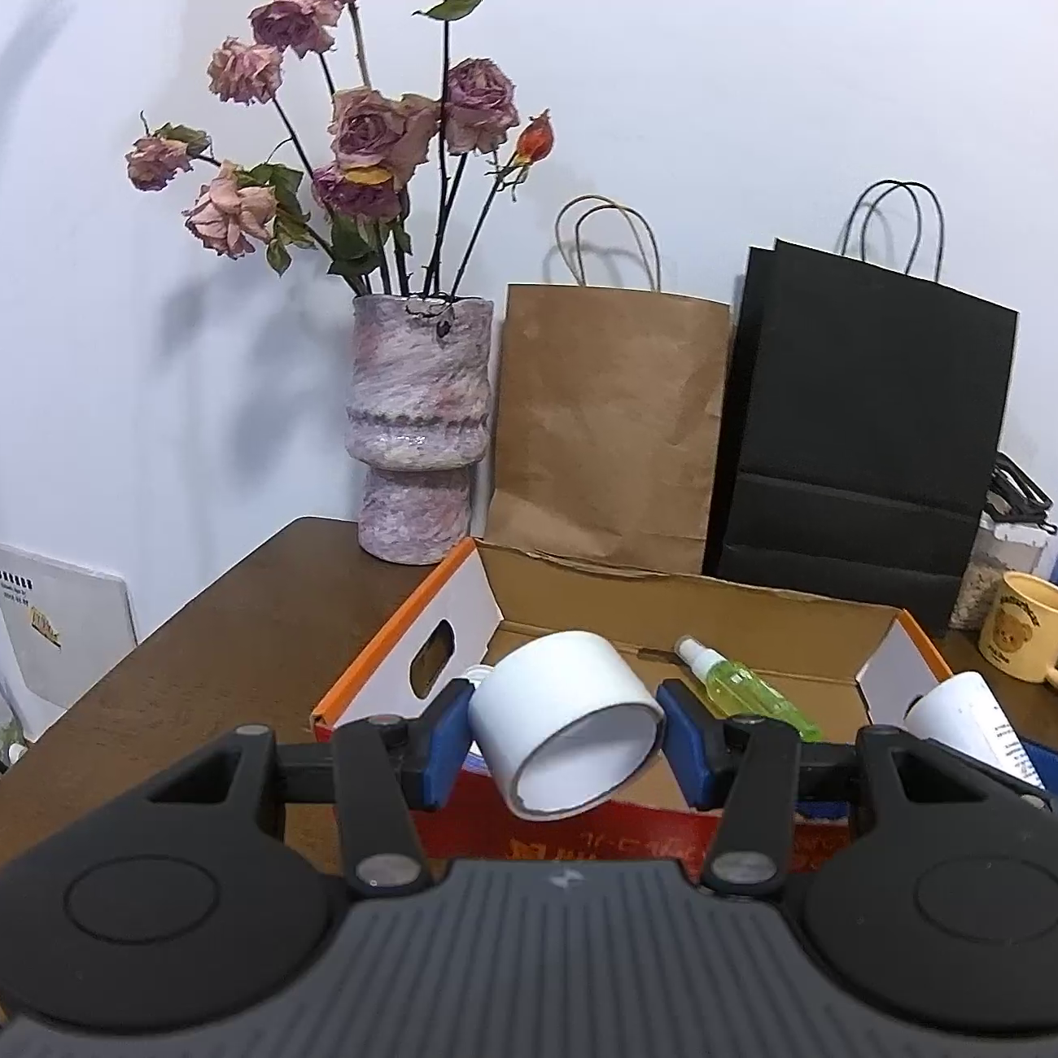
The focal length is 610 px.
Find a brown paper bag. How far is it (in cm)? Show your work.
Position in the image: (610, 380)
Endpoints: (499, 368), (721, 394)
Apparent span = √((721 − 499)² + (394 − 368)²) = 224 px
Physical span ≈ 20.5 cm
Distance from the camera = focal length × physical span / apparent span = 610 × 20.5 / 224 = 55.8 cm
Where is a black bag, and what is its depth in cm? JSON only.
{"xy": [867, 380], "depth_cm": 45.7}
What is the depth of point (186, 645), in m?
0.38
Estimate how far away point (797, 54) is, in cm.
43.4
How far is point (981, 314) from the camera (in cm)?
42.2
